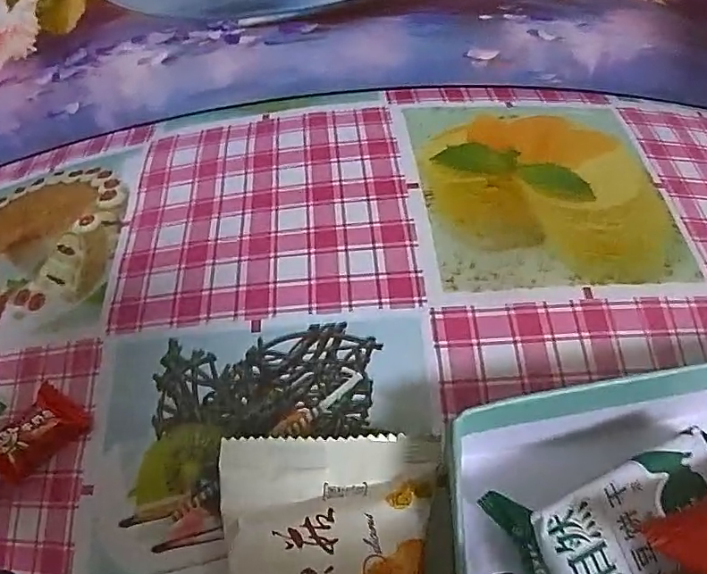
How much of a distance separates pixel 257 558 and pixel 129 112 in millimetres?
242

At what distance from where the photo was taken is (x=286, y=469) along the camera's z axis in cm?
14.8

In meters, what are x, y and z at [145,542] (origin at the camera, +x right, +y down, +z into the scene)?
(-0.064, 0.079, 0.149)

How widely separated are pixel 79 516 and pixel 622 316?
0.204m

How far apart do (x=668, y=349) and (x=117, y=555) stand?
20.4 centimetres

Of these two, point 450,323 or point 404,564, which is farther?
point 450,323

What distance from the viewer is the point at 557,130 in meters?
0.248

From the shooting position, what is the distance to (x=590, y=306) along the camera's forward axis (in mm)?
188

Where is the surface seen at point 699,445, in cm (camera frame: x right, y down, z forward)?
(9.9, 3.6, 12.7)

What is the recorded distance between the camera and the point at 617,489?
124mm

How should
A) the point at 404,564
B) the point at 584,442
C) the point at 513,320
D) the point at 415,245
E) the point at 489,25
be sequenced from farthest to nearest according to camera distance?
the point at 489,25 > the point at 415,245 > the point at 513,320 > the point at 584,442 > the point at 404,564

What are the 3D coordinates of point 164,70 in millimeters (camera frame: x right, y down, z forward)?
(-90, -118, 260)

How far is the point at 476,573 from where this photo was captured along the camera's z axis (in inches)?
5.29

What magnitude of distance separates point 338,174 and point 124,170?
108mm

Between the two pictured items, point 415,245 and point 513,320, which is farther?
point 415,245

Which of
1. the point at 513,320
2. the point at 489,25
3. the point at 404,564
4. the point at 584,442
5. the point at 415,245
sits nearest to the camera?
the point at 404,564

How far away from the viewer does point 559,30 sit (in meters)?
0.247

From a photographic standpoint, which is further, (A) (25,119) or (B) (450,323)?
(A) (25,119)

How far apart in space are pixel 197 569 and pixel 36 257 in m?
0.170

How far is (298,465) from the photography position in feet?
0.488

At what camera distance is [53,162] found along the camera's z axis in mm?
278

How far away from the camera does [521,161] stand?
235 millimetres

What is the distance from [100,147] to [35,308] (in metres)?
0.109
